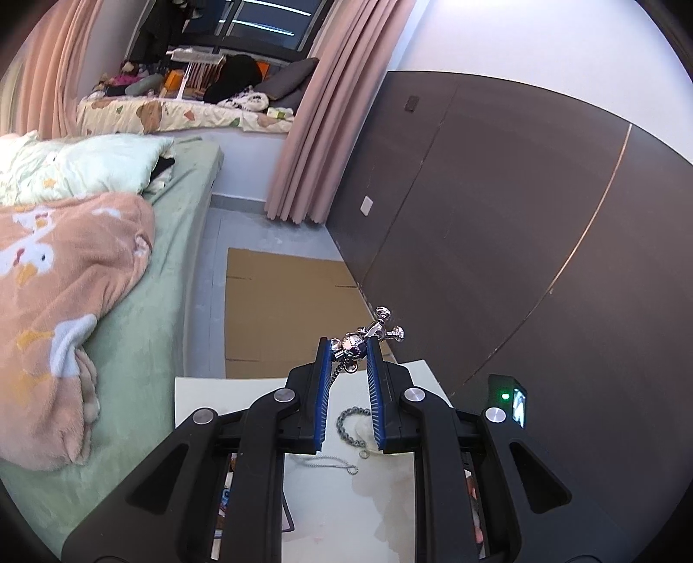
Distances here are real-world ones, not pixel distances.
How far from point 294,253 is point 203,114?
1.03 metres

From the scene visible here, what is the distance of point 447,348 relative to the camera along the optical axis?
877 mm

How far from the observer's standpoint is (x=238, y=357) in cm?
85.2

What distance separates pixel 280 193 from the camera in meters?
1.51

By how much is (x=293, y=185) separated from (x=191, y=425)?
159.9cm

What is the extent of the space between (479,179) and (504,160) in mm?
122

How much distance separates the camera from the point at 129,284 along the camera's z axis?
1.177 feet

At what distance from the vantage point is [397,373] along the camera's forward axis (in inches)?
3.73

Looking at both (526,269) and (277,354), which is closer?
(526,269)

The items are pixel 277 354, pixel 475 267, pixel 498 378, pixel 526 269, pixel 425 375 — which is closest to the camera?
pixel 498 378

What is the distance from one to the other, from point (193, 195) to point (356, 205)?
1.00 meters

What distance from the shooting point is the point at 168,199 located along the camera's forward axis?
631 mm

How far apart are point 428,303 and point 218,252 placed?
1.02 meters

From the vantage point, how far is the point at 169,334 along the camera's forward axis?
355mm

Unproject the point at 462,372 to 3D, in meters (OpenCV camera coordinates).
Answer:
(0.391, 0.320, 0.801)

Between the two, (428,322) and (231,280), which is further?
(231,280)

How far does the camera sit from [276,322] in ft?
3.44

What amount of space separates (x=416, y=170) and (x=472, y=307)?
0.65 m

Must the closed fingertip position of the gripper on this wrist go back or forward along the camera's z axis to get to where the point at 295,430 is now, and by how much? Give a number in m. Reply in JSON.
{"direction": "back", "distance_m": 0.064}

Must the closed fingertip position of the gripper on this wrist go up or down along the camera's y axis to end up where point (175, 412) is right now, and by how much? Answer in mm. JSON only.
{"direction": "down", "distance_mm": 135}

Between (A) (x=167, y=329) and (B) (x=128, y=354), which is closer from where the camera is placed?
(B) (x=128, y=354)

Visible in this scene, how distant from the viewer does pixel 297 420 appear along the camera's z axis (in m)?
0.07

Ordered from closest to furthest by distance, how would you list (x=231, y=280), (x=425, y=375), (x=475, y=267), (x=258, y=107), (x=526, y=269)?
(x=425, y=375)
(x=526, y=269)
(x=475, y=267)
(x=231, y=280)
(x=258, y=107)

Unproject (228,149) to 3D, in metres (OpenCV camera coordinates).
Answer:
(-0.720, -0.779, 1.370)

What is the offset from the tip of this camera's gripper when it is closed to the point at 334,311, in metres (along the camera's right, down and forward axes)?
(-0.056, 0.121, 1.100)

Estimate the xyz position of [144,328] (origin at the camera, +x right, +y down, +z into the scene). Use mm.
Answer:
(-321, 79, 328)

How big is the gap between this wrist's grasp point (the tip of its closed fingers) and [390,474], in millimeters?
295
